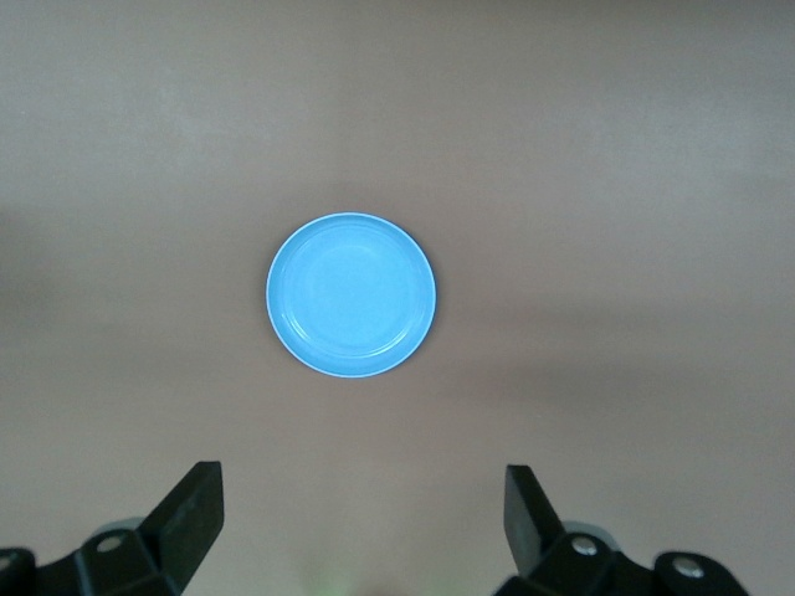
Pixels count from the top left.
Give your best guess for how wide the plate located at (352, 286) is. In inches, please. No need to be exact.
Approx. 8 inches

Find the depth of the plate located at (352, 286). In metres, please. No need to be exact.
Approx. 0.58 metres

